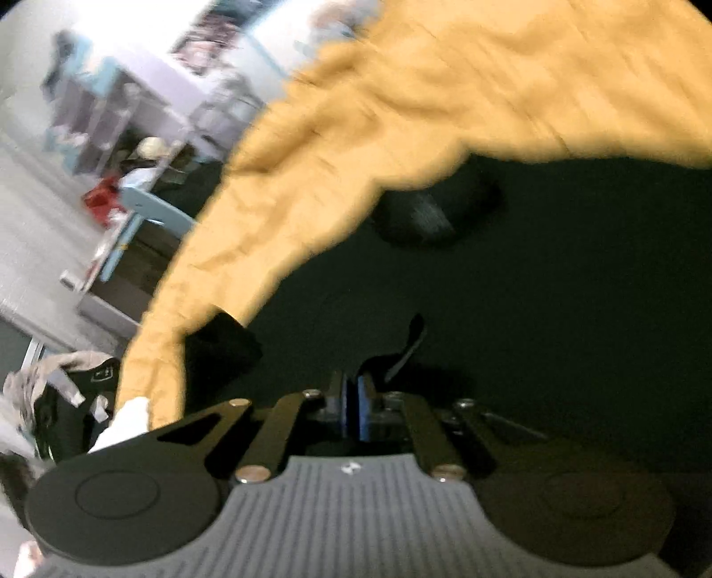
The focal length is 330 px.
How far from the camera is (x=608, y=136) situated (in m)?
0.226

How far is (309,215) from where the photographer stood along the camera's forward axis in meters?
0.501

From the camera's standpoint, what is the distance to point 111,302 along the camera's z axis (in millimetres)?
1800

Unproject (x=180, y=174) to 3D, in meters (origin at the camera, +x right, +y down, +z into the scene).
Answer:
(-1.023, -0.744, 1.698)

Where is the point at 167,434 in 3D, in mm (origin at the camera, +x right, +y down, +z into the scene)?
(-45, 33, 67)

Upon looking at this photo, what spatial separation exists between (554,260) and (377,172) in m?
0.307

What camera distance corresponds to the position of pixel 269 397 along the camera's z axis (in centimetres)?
32.1

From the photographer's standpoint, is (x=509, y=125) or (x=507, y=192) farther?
(x=509, y=125)

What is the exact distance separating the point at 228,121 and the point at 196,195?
0.799 meters

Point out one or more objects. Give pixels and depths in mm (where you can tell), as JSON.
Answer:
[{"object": "shirt", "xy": [534, 289], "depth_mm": 217}, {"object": "sleeve", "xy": [218, 351]}, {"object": "light blue chair", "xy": [147, 214], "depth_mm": 1150}]

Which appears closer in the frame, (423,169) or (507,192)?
(507,192)

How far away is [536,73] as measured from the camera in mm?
314

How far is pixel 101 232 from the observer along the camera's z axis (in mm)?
2061

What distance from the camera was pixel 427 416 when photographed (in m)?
0.082

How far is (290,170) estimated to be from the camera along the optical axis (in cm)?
65.3

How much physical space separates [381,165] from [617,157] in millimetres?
329

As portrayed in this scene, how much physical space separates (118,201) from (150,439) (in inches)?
103.40

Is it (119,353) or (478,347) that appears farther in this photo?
(119,353)
